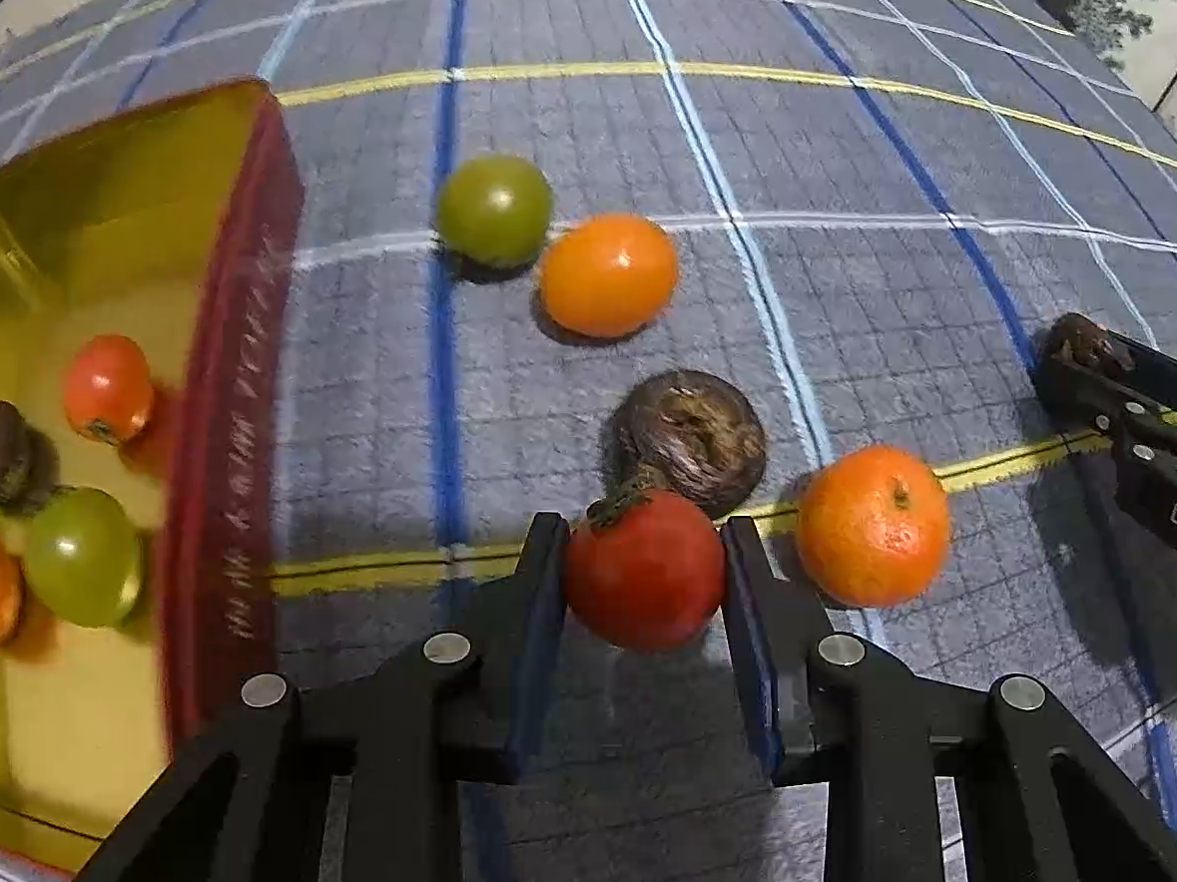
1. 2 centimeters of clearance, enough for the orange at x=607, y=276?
no
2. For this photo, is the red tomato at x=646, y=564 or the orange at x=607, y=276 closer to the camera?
red tomato
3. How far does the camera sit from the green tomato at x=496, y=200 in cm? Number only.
16.7
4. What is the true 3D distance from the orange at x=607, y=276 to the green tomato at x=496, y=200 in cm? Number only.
4.1
